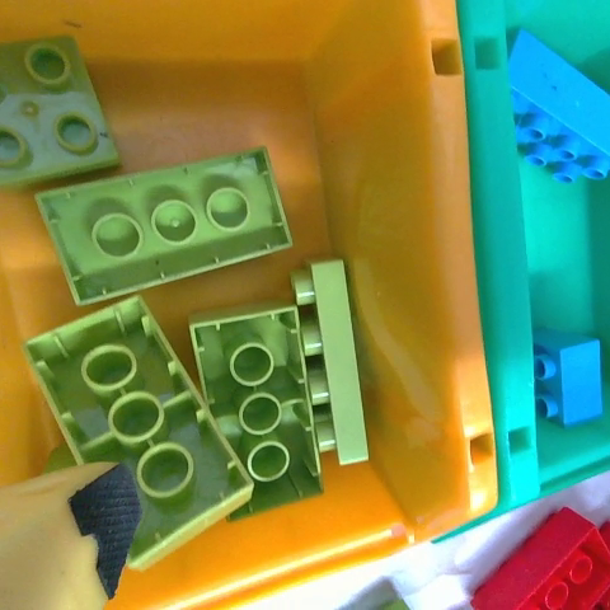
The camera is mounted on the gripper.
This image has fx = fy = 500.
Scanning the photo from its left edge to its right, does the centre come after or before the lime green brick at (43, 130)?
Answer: after
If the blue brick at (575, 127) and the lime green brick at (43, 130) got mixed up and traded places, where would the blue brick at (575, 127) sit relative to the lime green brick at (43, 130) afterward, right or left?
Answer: left
